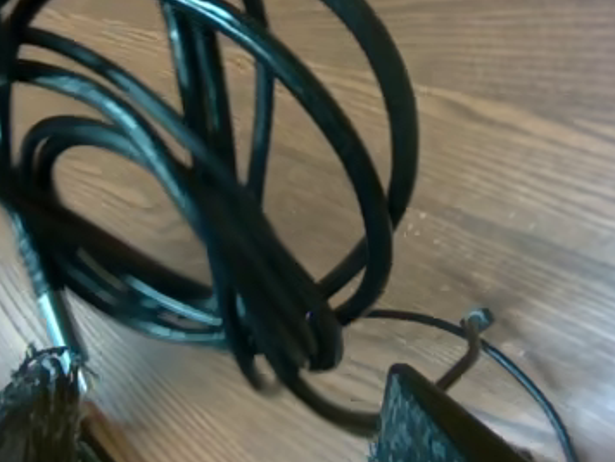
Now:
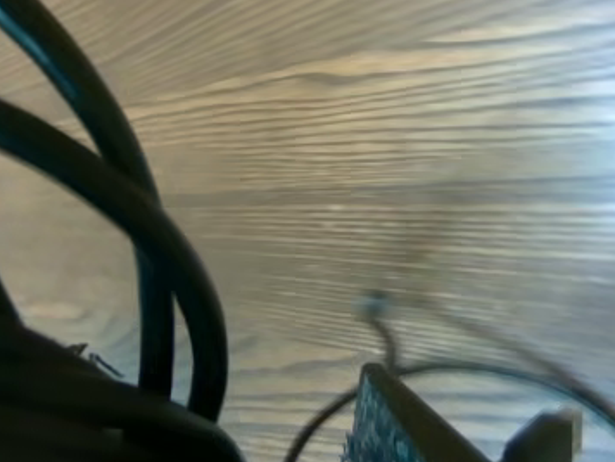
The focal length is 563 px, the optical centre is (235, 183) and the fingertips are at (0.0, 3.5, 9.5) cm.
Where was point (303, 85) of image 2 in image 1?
[443, 107]
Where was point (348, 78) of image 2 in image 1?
[485, 119]
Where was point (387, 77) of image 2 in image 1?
[520, 132]
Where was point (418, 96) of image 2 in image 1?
[539, 158]
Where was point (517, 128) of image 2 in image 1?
[610, 219]
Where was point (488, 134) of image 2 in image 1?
[582, 213]
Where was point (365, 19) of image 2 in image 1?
[523, 79]
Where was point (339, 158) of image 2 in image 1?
[445, 178]
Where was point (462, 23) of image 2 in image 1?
[605, 117]
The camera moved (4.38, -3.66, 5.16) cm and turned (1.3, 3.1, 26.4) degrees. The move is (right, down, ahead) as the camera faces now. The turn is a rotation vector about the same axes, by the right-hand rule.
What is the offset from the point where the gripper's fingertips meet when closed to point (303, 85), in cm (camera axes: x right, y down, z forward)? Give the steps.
In image 1: (443, 107)
Lens distortion: small
With the camera's turn undone = (443, 107) rotated by (-1.3, -3.1, -26.4) degrees = (358, 45)
Shift in x = 358 − 303 = 55 px
Pixels from centre = 358 − 235 = 123 px
Depth = (focal length × move right − pixels from centre × move ahead) ÷ shift = (563 × 4.38 − 123 × 5.16) ÷ 55 = (2465.94 − 634.68) ÷ 55 = 1831.26 ÷ 55 = 33.3 cm
Right of the camera = (x − centre x) × depth ÷ focal length = (303 − 235) × 33.3 ÷ 563 = 4.0 cm
Down from the camera = (y − centre y) × depth ÷ focal length = (85 − 183) × 33.3 ÷ 563 = -5.8 cm
From the fingertips = (right, down, depth) − fingertips = (4.0, -5.8, 33.3) − (0.0, 3.5, 9.5) = (4.0, -9.3, 23.8) cm
Between the fingers? no
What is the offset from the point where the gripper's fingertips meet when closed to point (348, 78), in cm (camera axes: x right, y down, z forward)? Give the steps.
In image 1: (485, 119)
Lens distortion: small
With the camera's turn undone = (485, 119) rotated by (-1.3, -3.1, -26.4) degrees = (400, 38)
Shift in x = 400 − 348 = 52 px
Pixels from centre = 400 − 235 = 165 px
Depth = (focal length × move right − pixels from centre × move ahead) ÷ shift = (563 × 4.38 − 165 × 5.16) ÷ 52 = (2465.94 − 851.4) ÷ 52 = 1614.54 ÷ 52 = 31.0 cm
Right of the camera = (x − centre x) × depth ÷ focal length = (348 − 235) × 31.0 ÷ 563 = 6.2 cm
Down from the camera = (y − centre y) × depth ÷ focal length = (78 − 183) × 31.0 ÷ 563 = -5.8 cm
From the fingertips = (right, down, depth) − fingertips = (6.2, -5.8, 31.0) − (0.0, 3.5, 9.5) = (6.2, -9.3, 21.5) cm
Between the fingers? no
